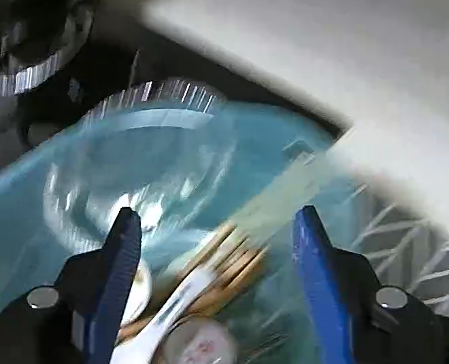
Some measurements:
[request] how far away is the grey herringbone mat at 430,275 from the camera in this shot
Write numbers in words.
[reply] twenty-seven centimetres
[request] How far into the scene is the point at 175,153, counting from the camera? Write numbers in words.
[reply] thirty-eight centimetres
[request] please estimate depth for the point at 314,167
Write numbers in words.
[reply] thirty-five centimetres
[request] From the camera, how far is the point at 78,47? Write numbers in words.
[reply] sixty-five centimetres
[request] Could you tell me how far apart the point at 145,150 and the point at 314,167 really are? Write numbers in words.
[reply] fifteen centimetres
[request] How far off is the grey herringbone mat at 430,275 from the point at 175,153? Write numbers in words.
[reply] twenty-four centimetres
[request] Let me know whether the point at 377,230 is farther from the camera than 19 centimetres. True or false?
[reply] true
[request] Could you figure out which of the point at 173,21 and the point at 145,150 is farther away?
[reply] the point at 173,21
